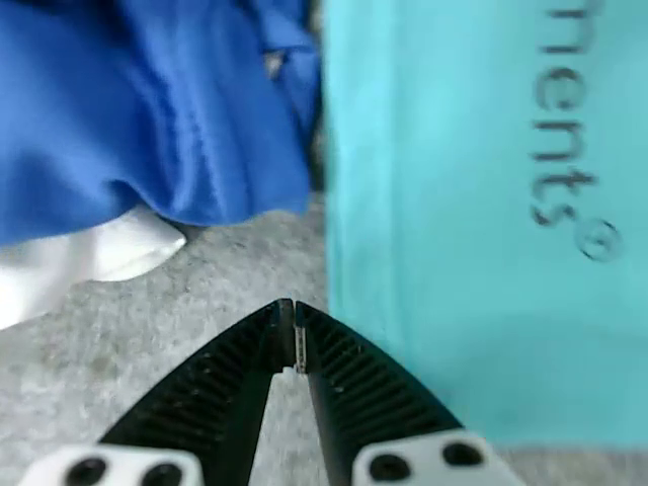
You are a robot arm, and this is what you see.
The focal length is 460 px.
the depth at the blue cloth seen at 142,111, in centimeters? 10.0 centimeters.
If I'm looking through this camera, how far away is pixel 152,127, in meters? 0.100 meters.
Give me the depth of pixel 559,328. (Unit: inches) 5.1 inches.
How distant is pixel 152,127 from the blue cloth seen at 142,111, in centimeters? 0.4 centimeters.
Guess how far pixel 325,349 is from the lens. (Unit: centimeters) 10.7 centimeters.
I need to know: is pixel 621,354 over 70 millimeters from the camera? Yep.
